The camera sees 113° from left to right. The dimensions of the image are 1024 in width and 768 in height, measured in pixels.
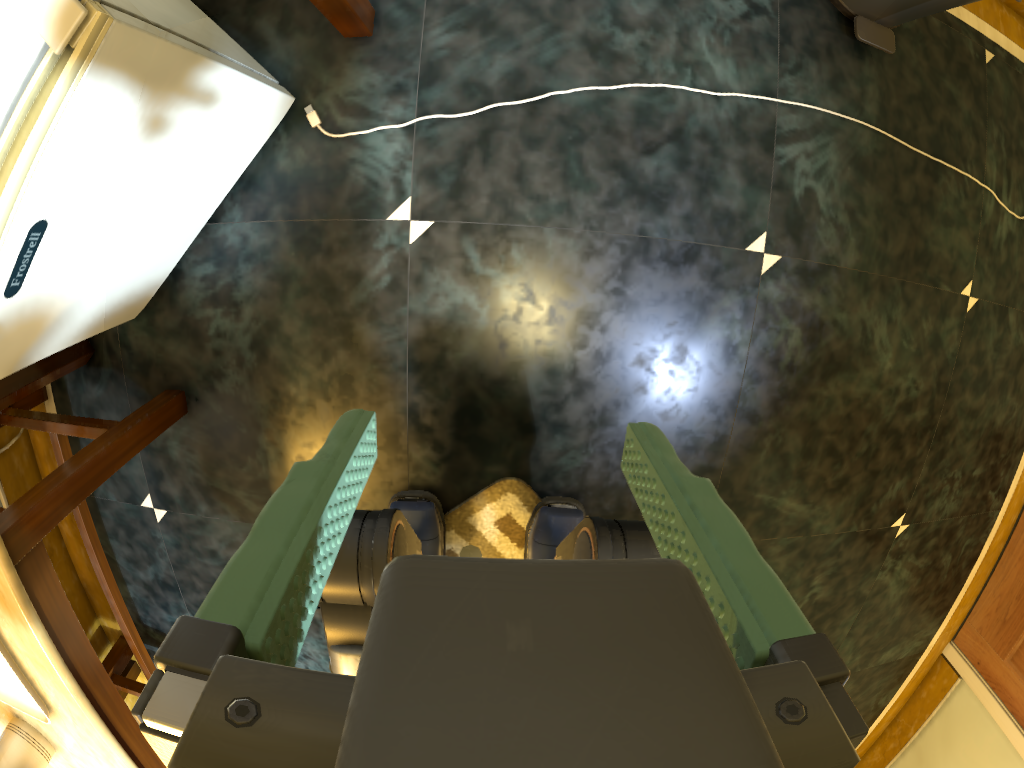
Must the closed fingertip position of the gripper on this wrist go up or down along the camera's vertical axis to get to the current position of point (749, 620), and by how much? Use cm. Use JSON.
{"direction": "down", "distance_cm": 2.5}

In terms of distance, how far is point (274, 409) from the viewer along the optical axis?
2.760ft

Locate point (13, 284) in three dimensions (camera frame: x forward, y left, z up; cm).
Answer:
(34.2, 49.4, 9.9)

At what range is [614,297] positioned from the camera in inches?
31.46

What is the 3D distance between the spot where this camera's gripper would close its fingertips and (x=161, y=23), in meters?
0.530

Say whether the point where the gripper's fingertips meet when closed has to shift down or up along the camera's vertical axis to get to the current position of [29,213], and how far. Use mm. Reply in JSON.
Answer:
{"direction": "up", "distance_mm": 170}

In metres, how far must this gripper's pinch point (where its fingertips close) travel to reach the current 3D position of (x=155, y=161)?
0.546

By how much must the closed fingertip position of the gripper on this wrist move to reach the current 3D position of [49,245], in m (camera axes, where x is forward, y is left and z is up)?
(0.197, 0.461, 0.157)

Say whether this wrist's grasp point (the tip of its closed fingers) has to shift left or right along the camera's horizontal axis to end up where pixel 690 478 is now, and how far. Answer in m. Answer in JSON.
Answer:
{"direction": "right", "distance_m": 0.050}

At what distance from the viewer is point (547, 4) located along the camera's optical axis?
0.640m

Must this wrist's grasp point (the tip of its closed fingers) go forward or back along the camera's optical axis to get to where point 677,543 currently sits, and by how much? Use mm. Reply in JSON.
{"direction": "back", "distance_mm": 52}

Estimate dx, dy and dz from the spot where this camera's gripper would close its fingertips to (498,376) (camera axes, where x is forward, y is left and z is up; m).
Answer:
(0.668, 0.018, 0.030)

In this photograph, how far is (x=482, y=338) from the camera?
2.671 ft

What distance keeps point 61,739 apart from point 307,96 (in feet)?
3.682

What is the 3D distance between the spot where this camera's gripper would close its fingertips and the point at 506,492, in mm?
750

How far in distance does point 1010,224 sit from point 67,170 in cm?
159.9

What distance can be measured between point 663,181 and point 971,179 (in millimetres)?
733

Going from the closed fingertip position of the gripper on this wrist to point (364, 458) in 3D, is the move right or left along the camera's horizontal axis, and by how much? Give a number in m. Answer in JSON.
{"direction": "left", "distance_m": 0.039}

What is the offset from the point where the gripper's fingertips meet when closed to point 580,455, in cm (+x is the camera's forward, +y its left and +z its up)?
(72.2, -12.2, -10.5)

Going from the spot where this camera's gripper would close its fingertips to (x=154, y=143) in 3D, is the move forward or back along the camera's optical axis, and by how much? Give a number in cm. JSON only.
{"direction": "forward", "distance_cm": 25.1}
